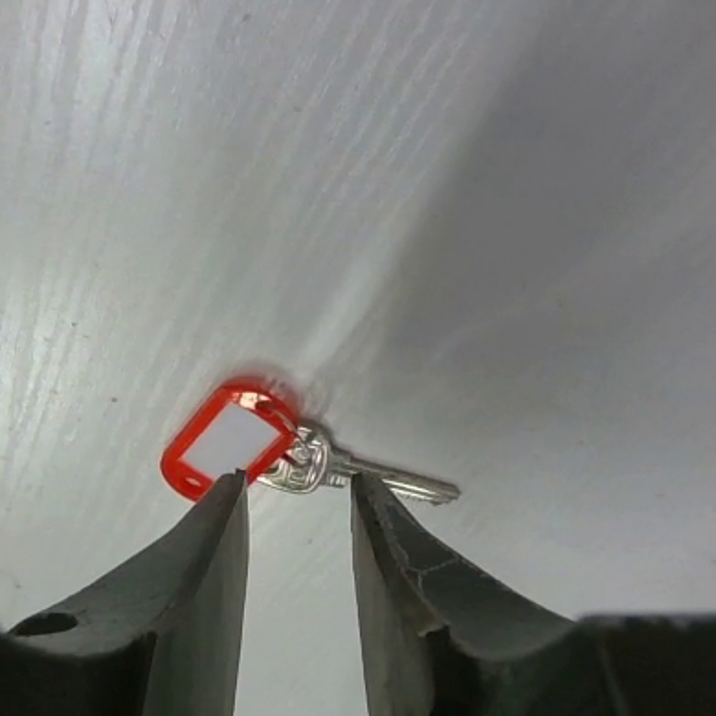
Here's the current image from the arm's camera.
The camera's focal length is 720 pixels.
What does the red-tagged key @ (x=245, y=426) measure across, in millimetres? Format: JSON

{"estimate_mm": 23}

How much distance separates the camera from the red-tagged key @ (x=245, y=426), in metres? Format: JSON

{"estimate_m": 0.172}

